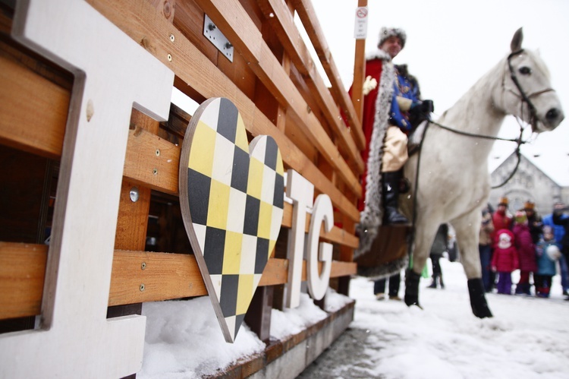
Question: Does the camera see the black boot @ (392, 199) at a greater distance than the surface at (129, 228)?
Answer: yes

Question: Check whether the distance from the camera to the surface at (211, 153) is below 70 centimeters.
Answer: no

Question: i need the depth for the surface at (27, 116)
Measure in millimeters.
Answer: Roughly 847 millimeters from the viewpoint.

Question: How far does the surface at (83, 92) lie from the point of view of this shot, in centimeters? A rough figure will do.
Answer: Its depth is about 91 centimeters.

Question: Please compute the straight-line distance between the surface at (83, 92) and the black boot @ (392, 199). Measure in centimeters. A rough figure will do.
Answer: Around 304 centimeters, point to point.

